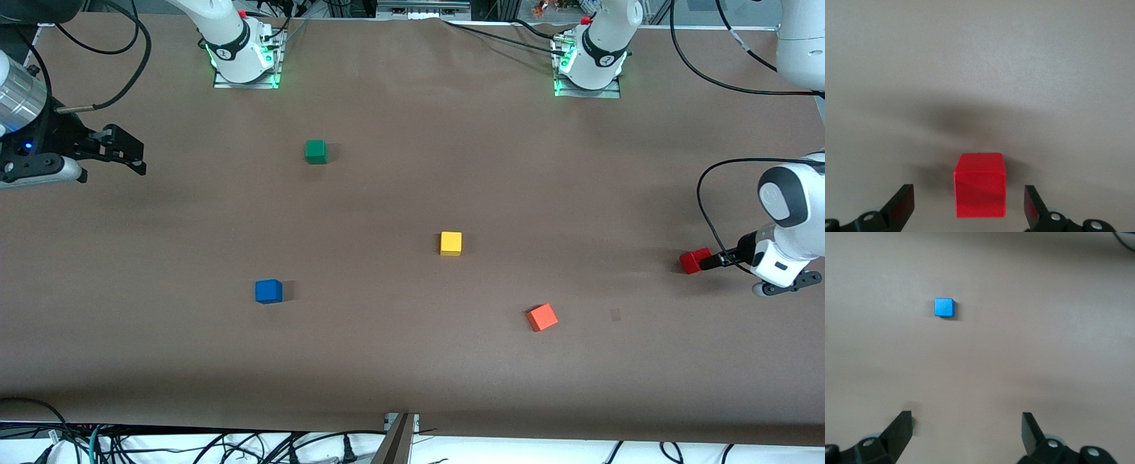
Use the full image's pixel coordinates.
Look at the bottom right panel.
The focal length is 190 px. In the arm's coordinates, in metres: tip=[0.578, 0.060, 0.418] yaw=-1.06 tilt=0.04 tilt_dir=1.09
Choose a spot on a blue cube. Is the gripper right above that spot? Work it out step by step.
Blue cube: pixel (945, 307)
Going straight down, the gripper lands at: (979, 356)
Error right in the picture ≈ -0.091 m
Error up in the picture ≈ 0.144 m
Picture right, in the arm's axes = (cos(yaw), sin(yaw)) = (cos(-1.06), sin(-1.06)) = (0.489, -0.872)
Picture up, in the arm's axes = (-sin(yaw), cos(yaw)) = (0.872, 0.489)
Move = error right × picture right + error up × picture up = -0.091 × (0.489, -0.872) + 0.144 × (0.872, 0.489) = (0.081, 0.150) m
Goal = tip + move = (0.578, 0.060) + (0.081, 0.150) = (0.659, 0.210) m
Distance to move = √(0.081² + 0.150²) = 0.170 m
Lined up (within 0.02 m)? 0.170 ≥ 0.02, so no
